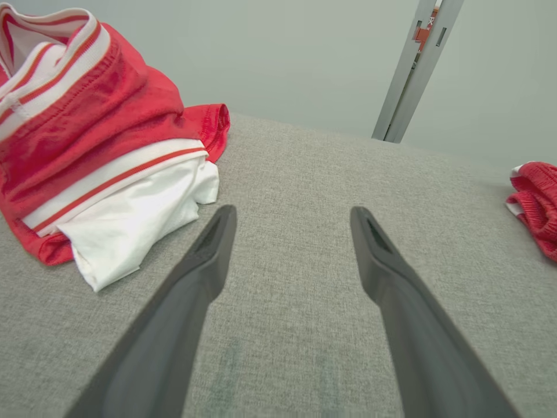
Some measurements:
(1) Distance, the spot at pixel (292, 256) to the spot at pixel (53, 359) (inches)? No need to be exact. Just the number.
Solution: 6
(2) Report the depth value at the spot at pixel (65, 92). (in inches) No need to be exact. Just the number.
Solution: 6
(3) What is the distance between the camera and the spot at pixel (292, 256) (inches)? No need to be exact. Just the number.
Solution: 8
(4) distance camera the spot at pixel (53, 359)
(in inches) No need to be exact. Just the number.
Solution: 6
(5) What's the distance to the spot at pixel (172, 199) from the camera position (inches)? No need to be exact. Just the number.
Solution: 8
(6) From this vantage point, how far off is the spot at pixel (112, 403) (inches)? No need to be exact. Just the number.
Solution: 2
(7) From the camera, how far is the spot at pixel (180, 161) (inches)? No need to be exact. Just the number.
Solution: 8
